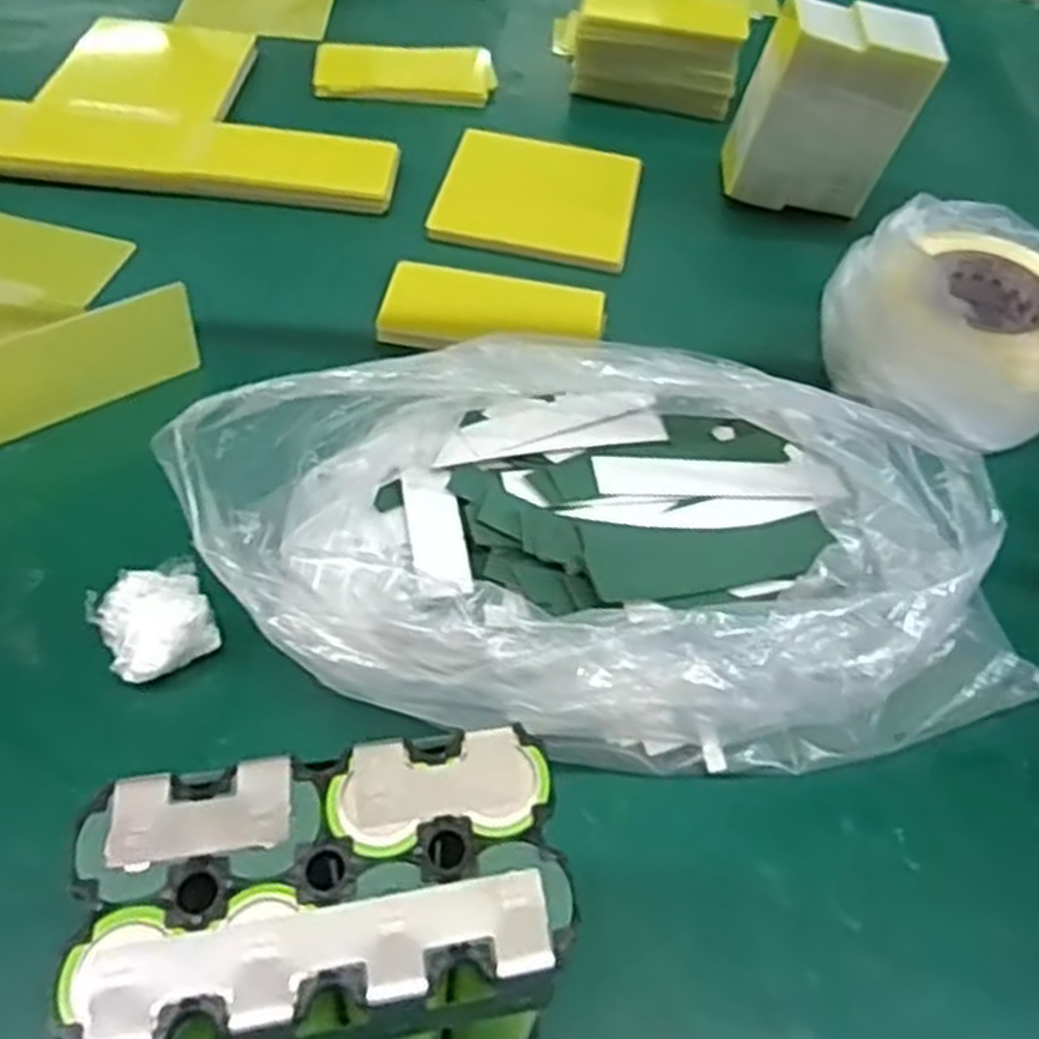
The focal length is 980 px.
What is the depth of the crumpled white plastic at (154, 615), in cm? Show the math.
Endpoints: (101, 641), (207, 595)
Real span ≈ 5.5 cm
Span in the image = √((207 - 101)² + (641 - 595)²) = 116 px
Distance from the camera = focal length × real span / span in the image = 980 × 5.5 / 116 = 46.5 cm
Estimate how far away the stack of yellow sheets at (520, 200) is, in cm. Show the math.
Endpoints: (441, 182), (633, 219)
Real span ≈ 14.8 cm
Span in the image = √((633 - 441)² + (219 - 182)²) = 196 px
Distance from the camera = focal length × real span / span in the image = 980 × 14.8 / 196 = 74.0 cm
